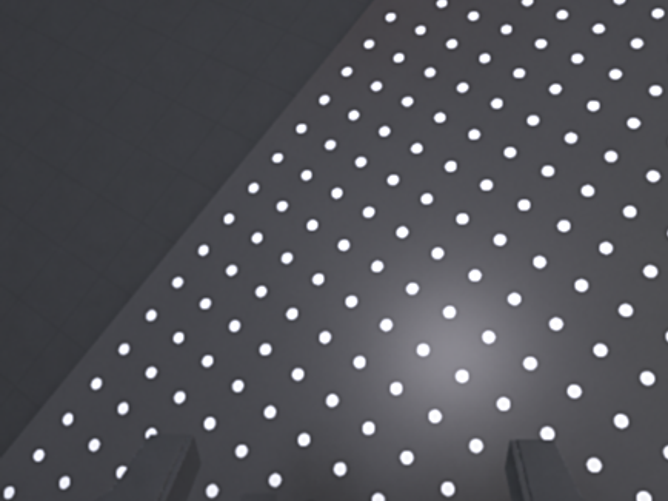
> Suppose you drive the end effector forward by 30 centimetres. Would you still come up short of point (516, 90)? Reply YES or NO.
NO
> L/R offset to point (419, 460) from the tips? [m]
0.018 metres right
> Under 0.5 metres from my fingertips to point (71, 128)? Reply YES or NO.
YES
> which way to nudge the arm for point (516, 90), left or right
right
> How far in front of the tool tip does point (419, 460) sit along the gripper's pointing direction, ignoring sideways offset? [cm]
2.7 centimetres
